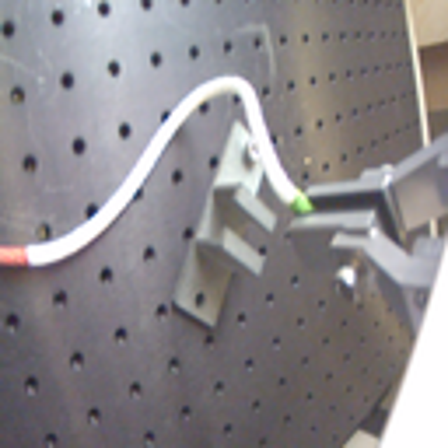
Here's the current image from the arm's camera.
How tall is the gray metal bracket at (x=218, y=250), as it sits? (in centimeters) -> 3.0
